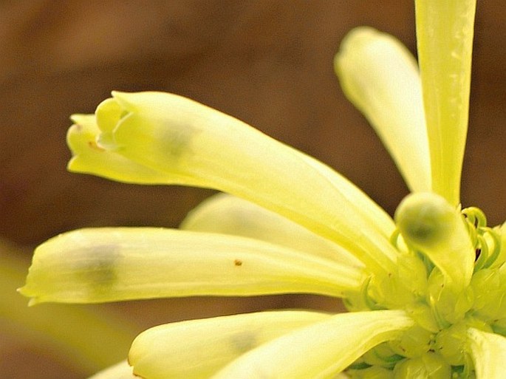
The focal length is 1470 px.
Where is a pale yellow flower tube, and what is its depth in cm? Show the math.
Position in the image: (173, 266)
Endpoints: (32, 266), (363, 272)
Size in pixels = sqrt((363 - 32)^2 + (272 - 266)^2) = 331 px
Real size ≈ 2.8 cm
Depth = focal length * real size / size in pixels = 1470 * 2.8 / 331 = 12.4 cm
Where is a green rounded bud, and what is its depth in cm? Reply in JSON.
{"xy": [425, 219], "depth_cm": 10.2}
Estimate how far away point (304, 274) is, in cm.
12.5
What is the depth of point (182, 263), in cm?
12.2
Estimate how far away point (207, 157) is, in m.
0.117
